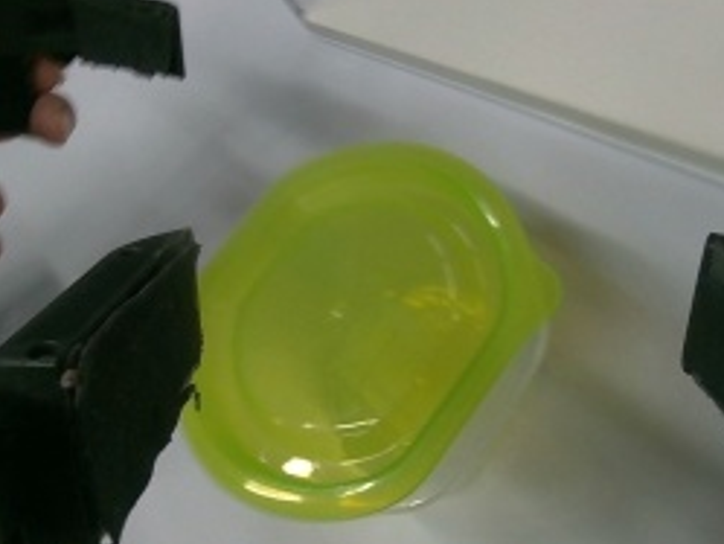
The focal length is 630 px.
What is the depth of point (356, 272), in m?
0.17
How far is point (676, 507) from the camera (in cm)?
16.1
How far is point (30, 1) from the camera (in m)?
0.20
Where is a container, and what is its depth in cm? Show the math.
Position in the image: (370, 327)
Opposite edges: (258, 506), (463, 165)
Apparent size = √((463 − 258)² + (506 − 165)²) = 398 px
Physical size ≈ 9.6 cm
Distance = focal length × physical size ÷ apparent size = 630 × 9.6 ÷ 398 = 15.2 cm
